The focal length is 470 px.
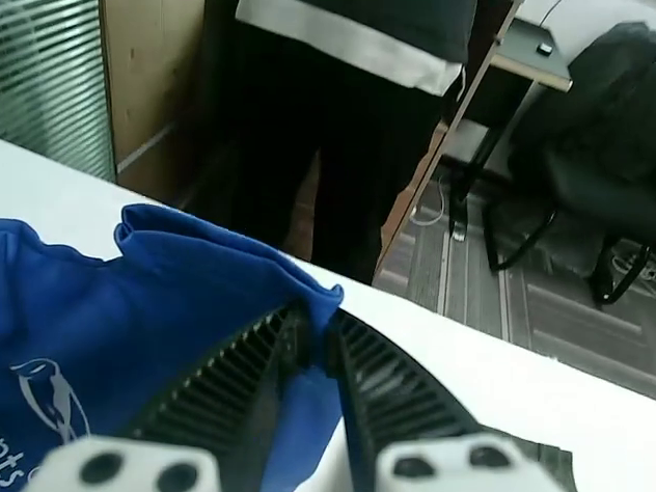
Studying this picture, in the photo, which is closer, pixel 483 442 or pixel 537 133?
pixel 483 442

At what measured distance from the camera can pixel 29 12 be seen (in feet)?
2.91

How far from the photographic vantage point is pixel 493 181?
2.19m

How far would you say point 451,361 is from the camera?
0.52 meters

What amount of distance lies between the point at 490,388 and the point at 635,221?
1447 millimetres

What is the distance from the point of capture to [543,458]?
45.4 cm

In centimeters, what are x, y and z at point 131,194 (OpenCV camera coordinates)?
(-23.9, -6.2, 57.6)

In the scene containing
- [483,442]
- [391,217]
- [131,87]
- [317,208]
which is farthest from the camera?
[391,217]

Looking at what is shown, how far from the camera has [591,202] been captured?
1.62 meters

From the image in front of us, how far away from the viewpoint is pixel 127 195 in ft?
1.88

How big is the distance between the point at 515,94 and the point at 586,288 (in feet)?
2.77

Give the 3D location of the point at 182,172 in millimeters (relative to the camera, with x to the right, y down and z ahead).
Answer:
(-506, -254, 1639)

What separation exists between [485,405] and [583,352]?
4.558ft

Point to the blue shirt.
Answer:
[153,329]

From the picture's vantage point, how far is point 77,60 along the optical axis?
1042 mm

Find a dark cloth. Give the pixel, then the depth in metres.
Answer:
(555,465), 0.447 metres

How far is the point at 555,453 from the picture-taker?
457 millimetres

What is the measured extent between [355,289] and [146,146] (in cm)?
106.1

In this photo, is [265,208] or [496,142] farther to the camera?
[496,142]
